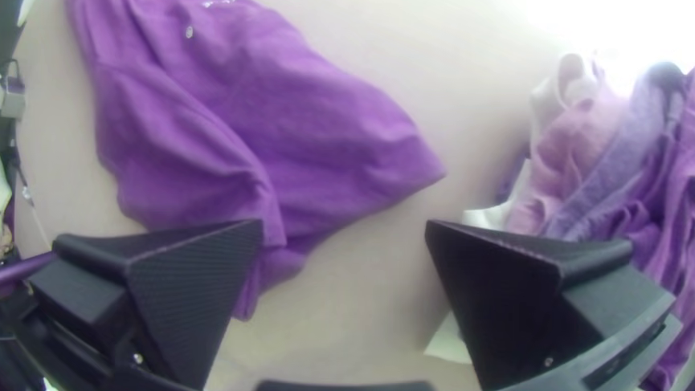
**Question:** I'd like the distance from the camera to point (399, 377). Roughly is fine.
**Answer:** 24 centimeters from the camera.

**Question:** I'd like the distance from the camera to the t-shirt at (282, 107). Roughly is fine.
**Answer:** 16 centimeters from the camera.

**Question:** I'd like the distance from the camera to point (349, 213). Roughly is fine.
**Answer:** 16 centimeters from the camera.

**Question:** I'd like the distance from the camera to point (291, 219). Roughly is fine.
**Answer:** 16 centimeters from the camera.

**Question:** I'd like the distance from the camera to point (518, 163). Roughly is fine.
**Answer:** 20 centimeters from the camera.

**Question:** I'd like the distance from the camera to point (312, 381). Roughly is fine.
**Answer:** 25 centimeters from the camera.

